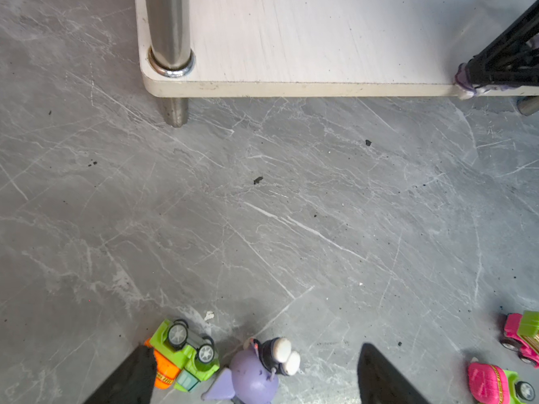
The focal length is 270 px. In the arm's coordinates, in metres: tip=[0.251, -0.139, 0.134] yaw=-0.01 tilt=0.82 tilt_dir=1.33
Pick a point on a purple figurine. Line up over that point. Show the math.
Purple figurine: at (245, 384)
Spot straight below the gripper: (213, 330)
Gap right in the picture: about 0.019 m
Gap up in the picture: about -0.028 m
Picture right, in the arm's axes = (cos(yaw), sin(yaw)) = (cos(-0.01), sin(-0.01)) = (1.000, -0.010)
Picture up, in the arm's axes = (-sin(yaw), cos(yaw)) = (0.010, 1.000)
Move = gap right * picture right + gap up * picture up = 0.019 * (1.000, -0.010) + (-0.028) * (0.010, 1.000) = (0.019, -0.028) m
Goal = tip + move = (0.251, -0.139) + (0.019, -0.028) = (0.270, -0.167) m
Length of the move = sqrt(0.019^2 + (-0.028)^2) = 0.034 m
Lined up already (within 0.02 m)? 0.034 >= 0.02, so no
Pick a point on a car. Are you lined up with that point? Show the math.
Car: at (186, 352)
Spot straight below the gripper: (213, 330)
Gap right in the picture: about -0.020 m
Gap up in the picture: about -0.009 m
Picture right, in the arm's axes = (cos(yaw), sin(yaw)) = (cos(-0.01), sin(-0.01)) = (1.000, -0.010)
Picture up, in the arm's axes = (-sin(yaw), cos(yaw)) = (0.010, 1.000)
Move = gap right * picture right + gap up * picture up = -0.020 * (1.000, -0.010) + (-0.009) * (0.010, 1.000) = (-0.020, -0.009) m
Goal = tip + move = (0.251, -0.139) + (-0.020, -0.009) = (0.231, -0.148) m
Length of the move = sqrt((-0.020)^2 + (-0.009)^2) = 0.022 m
Lined up (within 0.02 m)? 0.022 >= 0.02, so no
